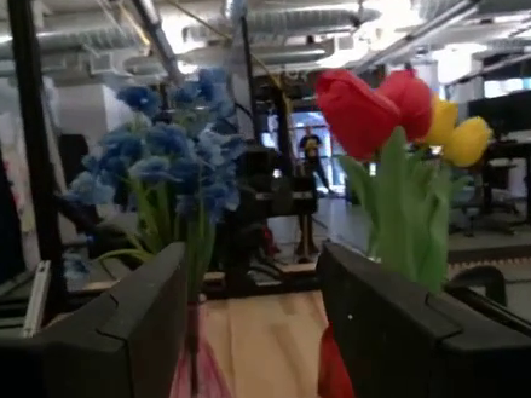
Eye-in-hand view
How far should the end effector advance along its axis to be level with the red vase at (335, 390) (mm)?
214
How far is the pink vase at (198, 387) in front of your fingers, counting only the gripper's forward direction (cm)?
18
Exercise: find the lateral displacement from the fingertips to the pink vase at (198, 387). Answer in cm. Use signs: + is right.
-3
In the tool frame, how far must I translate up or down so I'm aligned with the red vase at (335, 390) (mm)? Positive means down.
282
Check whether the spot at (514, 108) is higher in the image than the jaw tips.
yes
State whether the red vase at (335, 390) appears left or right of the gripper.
right
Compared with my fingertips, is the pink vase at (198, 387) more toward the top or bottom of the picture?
bottom
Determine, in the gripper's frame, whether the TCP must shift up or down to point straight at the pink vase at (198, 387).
down
